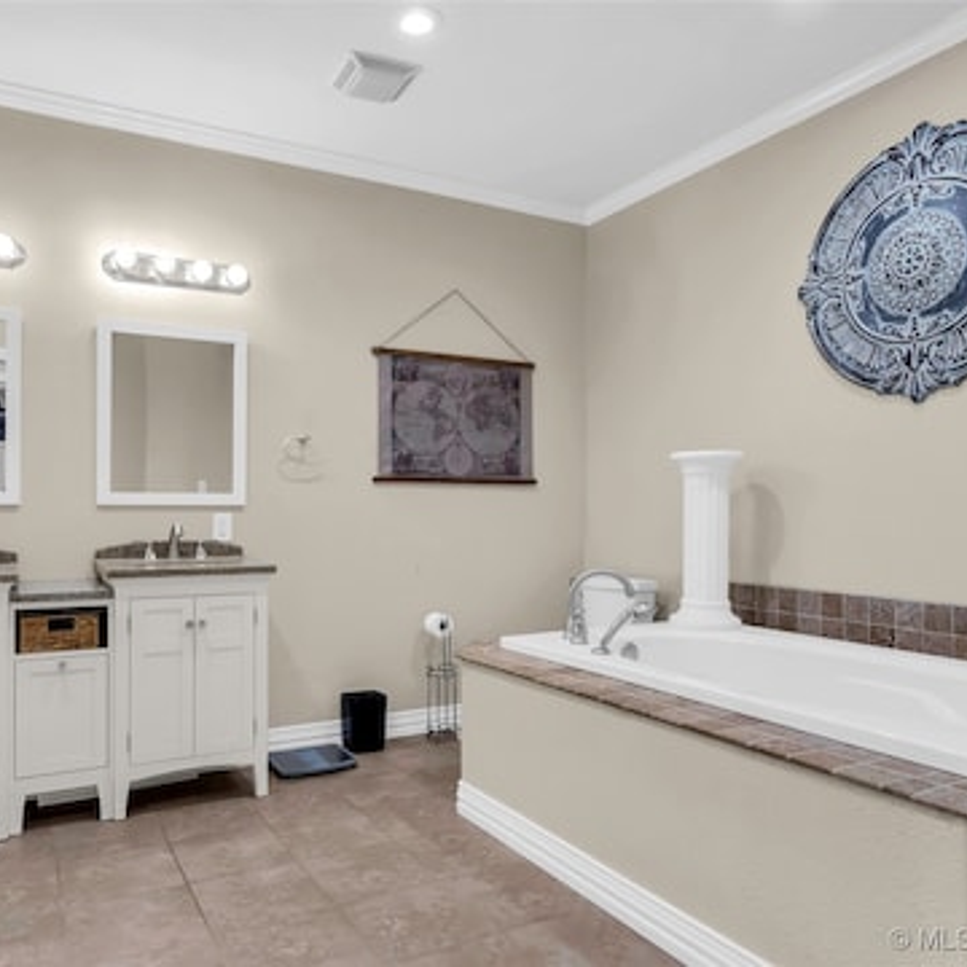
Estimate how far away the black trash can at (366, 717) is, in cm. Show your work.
Endpoints: (363, 689), (363, 753)
True size ~ 28.7 cm
Size in the image = 753 - 689 = 64 px
Focal length ~ 840 px
Depth = focal length * true size / size in the image = 840 * 28.7 / 64 = 376.7 cm
